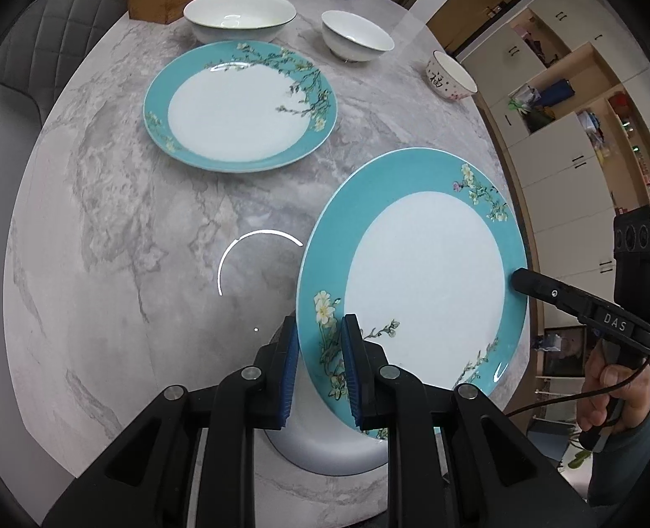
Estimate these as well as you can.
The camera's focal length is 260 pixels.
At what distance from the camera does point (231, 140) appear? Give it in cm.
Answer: Close to 26.0 centimetres.
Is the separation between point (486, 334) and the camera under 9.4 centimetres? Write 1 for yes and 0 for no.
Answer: 0
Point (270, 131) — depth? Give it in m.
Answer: 0.278 metres.
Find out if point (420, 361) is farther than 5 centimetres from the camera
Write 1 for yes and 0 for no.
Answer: 1
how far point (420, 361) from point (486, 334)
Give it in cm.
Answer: Approximately 5.9 centimetres.
